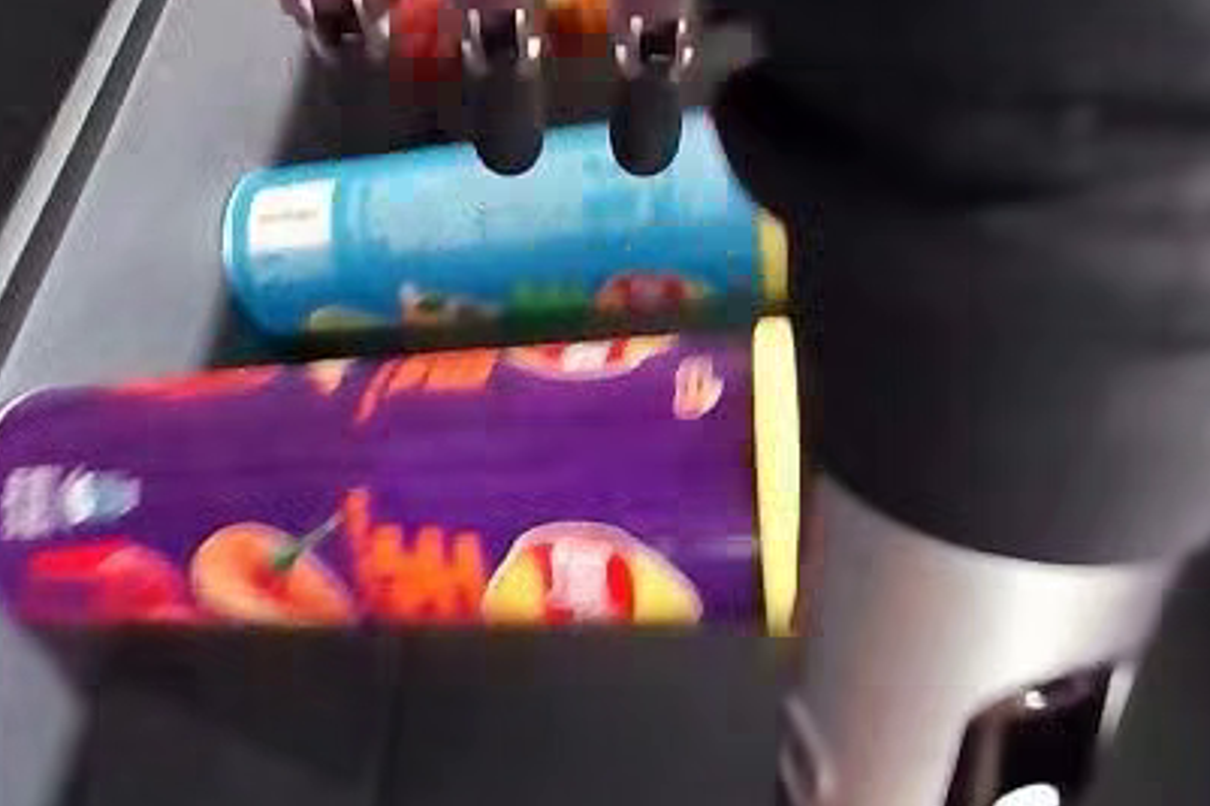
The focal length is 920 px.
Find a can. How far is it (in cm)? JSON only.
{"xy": [559, 481], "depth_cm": 21.2}
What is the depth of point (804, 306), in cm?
7.6
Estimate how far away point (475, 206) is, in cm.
32.1
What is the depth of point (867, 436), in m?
0.078
